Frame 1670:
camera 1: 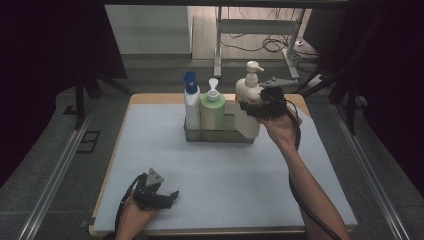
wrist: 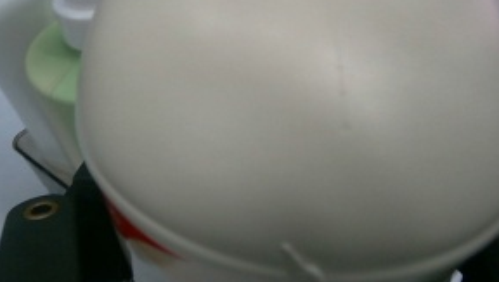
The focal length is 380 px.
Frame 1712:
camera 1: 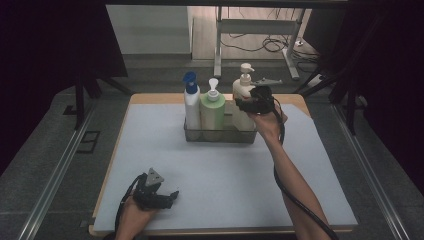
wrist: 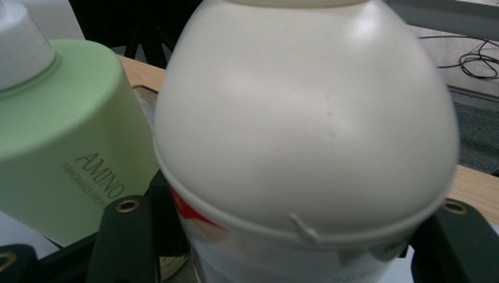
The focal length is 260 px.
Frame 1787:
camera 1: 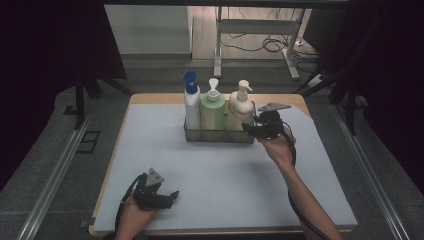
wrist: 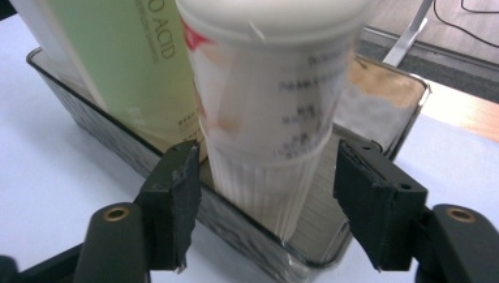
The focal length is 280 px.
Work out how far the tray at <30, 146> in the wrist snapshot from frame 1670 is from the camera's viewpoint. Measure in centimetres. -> The camera is 27.5 cm from the tray at <30, 146> in the wrist snapshot from frame 1670.
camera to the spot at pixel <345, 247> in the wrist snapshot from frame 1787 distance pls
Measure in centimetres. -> Approximately 13.1 cm.
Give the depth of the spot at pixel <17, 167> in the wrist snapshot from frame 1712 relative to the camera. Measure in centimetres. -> Somewhere near 9.2 cm.
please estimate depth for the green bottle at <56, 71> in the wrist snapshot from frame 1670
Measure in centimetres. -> Estimated at 16.3 cm.
